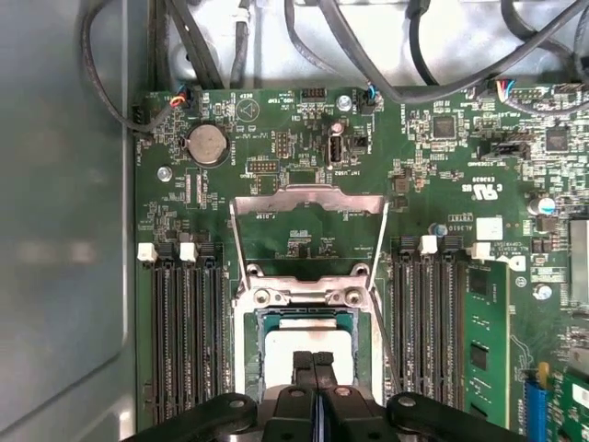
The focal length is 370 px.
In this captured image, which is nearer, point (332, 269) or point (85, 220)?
point (85, 220)

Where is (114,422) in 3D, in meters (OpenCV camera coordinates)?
(-0.087, 0.096, 0.177)

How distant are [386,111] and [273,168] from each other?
0.216ft

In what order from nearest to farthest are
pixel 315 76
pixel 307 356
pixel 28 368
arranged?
pixel 28 368, pixel 307 356, pixel 315 76

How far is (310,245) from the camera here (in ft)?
0.622

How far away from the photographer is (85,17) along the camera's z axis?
0.153m

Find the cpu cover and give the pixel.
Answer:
(308, 195)

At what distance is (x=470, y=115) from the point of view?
0.188 meters

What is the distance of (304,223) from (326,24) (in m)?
0.114

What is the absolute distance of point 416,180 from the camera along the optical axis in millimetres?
188

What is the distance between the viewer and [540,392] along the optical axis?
0.575 ft

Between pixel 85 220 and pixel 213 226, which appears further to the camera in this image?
pixel 213 226

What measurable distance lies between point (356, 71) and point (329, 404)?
0.170m

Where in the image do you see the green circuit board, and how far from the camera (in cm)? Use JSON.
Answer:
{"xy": [277, 138], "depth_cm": 19.1}

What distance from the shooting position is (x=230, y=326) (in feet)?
0.621

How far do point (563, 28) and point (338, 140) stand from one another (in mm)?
134

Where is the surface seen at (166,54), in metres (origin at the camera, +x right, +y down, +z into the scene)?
(-0.073, -0.098, 0.208)

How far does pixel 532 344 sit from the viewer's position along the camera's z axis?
0.186m

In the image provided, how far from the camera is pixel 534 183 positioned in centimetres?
18.7
